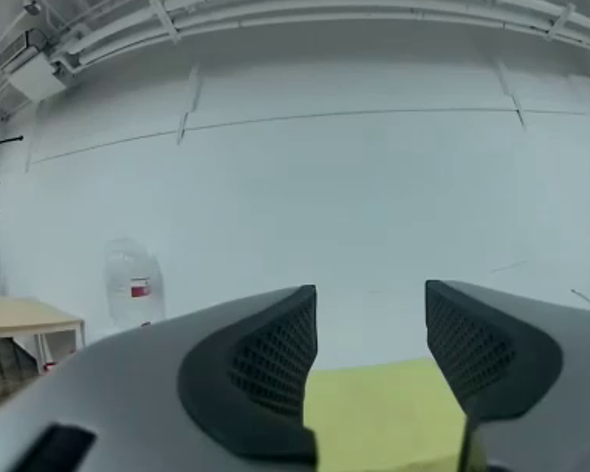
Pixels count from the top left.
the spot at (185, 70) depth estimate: 161 cm
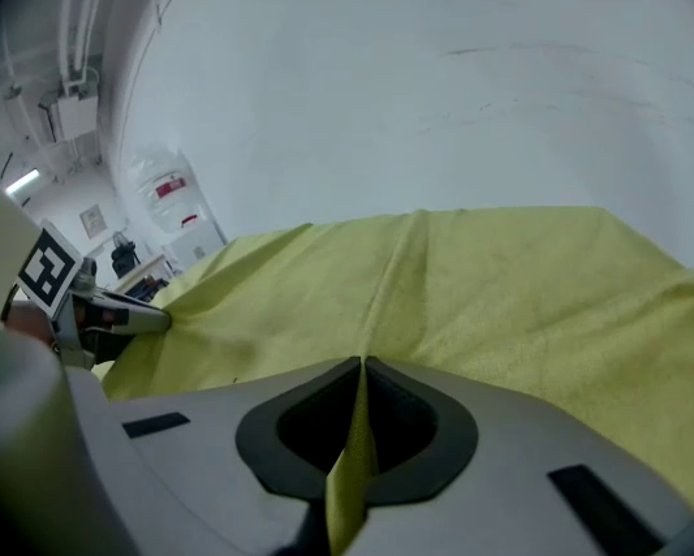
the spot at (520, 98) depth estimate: 20 cm
